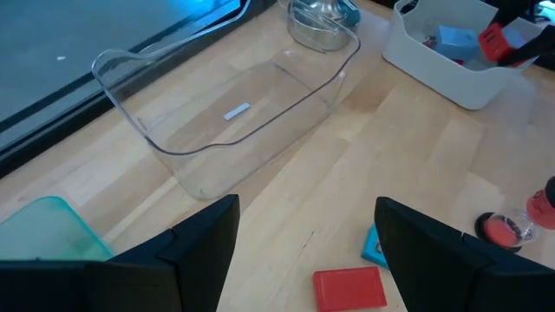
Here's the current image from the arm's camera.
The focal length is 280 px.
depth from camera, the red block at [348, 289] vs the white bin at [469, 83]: closer
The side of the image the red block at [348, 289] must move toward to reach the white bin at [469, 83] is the right.
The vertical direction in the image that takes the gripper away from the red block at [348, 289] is up.
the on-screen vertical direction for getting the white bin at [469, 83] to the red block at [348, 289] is down
